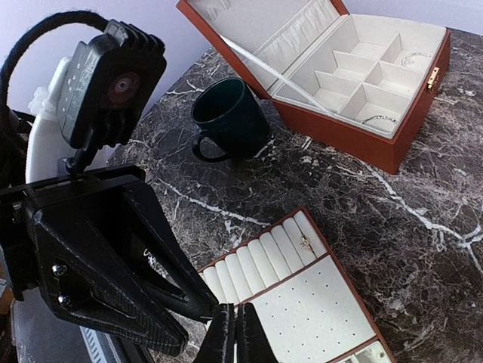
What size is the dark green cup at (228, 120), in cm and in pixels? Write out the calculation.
True size ≈ 11.9 cm
Opposite edges: (224, 78), (233, 158)
Size in the image = √((233 - 224)² + (158 - 78)²) = 81 px
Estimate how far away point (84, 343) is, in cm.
33.8
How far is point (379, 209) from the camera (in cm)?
24.0
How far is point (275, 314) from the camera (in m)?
0.22
